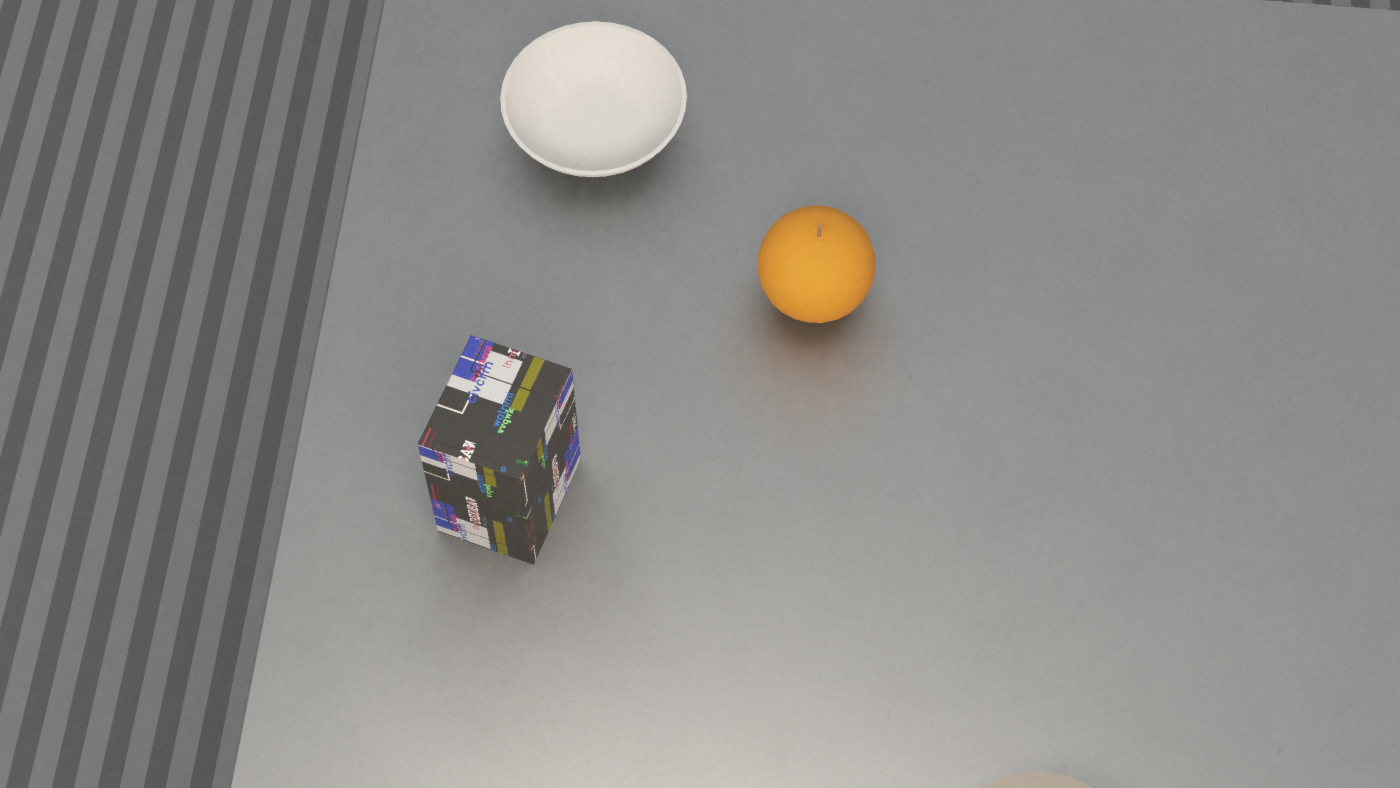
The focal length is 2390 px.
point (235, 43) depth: 242 cm.
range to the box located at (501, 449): 135 cm.
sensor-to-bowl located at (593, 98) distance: 160 cm.
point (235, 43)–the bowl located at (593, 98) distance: 92 cm.
